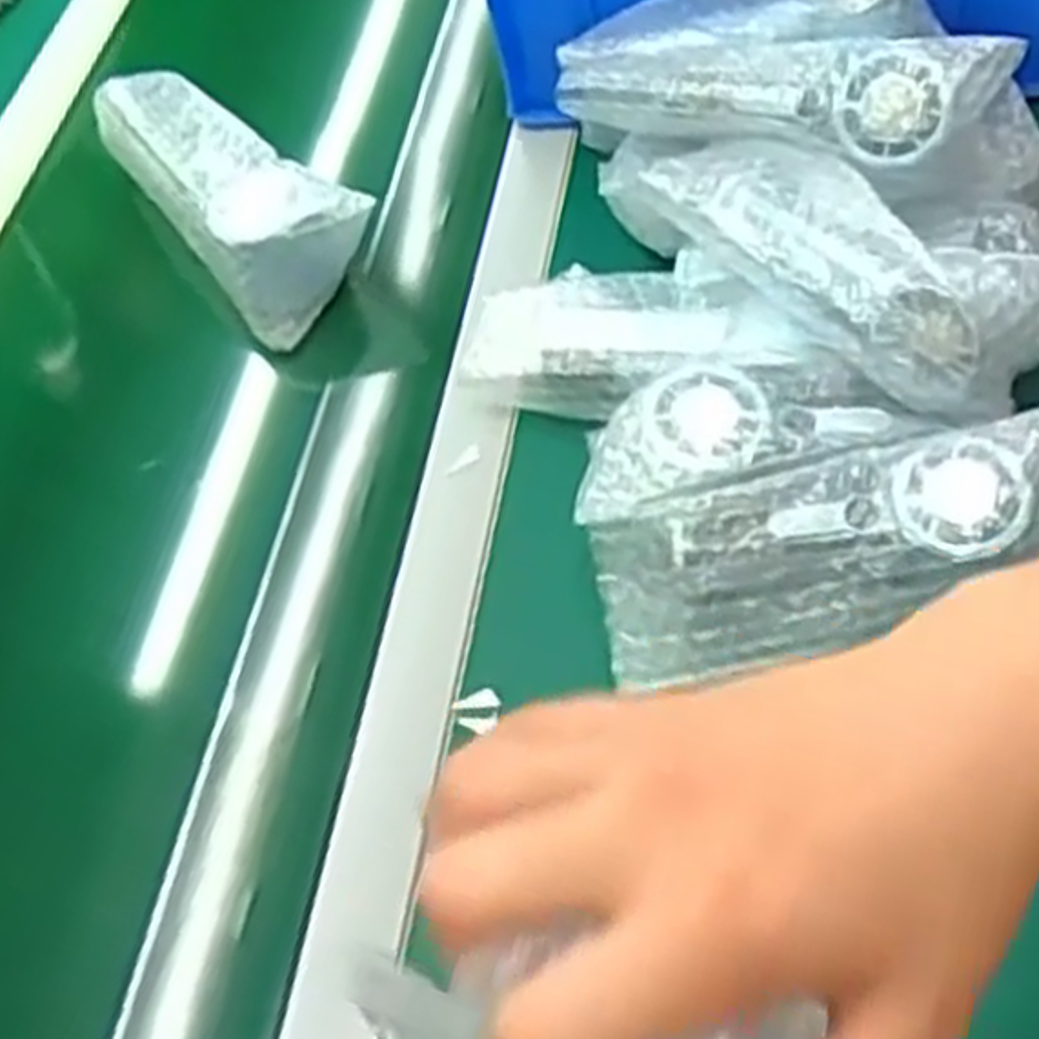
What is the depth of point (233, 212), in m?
0.730
